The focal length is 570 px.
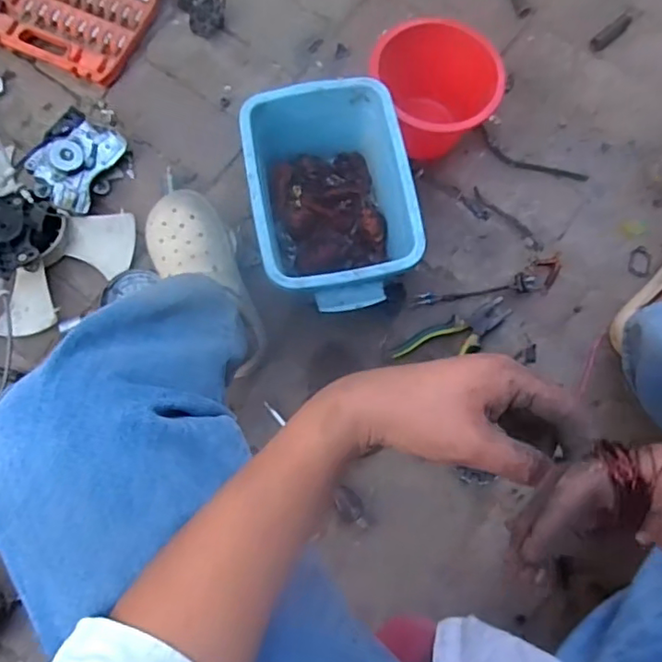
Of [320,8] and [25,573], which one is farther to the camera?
[320,8]

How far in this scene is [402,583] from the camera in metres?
0.78

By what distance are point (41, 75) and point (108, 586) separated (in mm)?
856

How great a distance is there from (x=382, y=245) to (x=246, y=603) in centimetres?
59.5

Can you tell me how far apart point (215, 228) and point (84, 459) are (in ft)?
1.57

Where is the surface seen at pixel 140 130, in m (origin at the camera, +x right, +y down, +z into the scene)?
(-0.293, -0.309, 0.886)

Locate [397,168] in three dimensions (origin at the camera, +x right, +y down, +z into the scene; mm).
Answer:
(83, -203, 717)

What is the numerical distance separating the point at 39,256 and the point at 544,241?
72.9 centimetres

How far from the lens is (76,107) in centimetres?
88.5

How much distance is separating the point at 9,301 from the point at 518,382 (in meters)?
0.72

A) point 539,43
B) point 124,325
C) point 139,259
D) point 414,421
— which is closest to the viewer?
point 414,421

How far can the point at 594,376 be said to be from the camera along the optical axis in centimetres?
80.8

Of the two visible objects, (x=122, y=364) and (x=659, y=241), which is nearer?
(x=122, y=364)

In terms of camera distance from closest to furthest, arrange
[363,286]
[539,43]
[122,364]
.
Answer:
[122,364] < [363,286] < [539,43]

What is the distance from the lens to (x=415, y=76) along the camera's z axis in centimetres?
81.5

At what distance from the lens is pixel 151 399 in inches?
14.26

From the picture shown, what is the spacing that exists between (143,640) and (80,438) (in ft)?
0.36

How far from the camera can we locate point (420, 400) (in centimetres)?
31.1

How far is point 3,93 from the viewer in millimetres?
895

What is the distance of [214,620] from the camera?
11.52 inches

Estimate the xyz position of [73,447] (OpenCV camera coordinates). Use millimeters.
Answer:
(-143, 65, 319)

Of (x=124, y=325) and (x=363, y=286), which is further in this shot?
(x=363, y=286)

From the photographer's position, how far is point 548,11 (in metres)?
0.95
